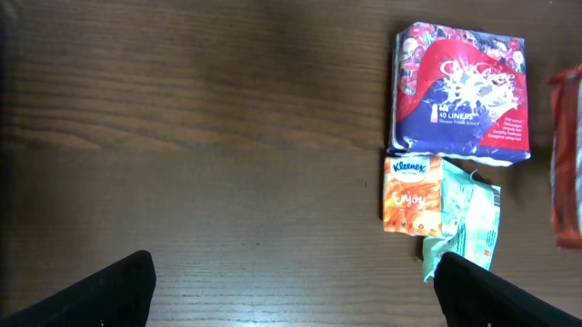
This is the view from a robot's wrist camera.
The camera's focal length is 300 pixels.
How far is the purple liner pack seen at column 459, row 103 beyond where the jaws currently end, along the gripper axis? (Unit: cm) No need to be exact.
approx. 19 centimetres

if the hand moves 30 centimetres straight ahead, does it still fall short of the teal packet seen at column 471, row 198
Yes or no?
no

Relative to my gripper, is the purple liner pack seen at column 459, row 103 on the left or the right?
right

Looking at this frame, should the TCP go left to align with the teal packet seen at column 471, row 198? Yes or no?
no

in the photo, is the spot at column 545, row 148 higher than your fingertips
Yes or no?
yes

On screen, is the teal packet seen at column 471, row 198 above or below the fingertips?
above

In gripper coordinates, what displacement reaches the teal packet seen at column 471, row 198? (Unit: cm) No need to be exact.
right: 17 centimetres, down: 8 centimetres, forward: 17 centimetres

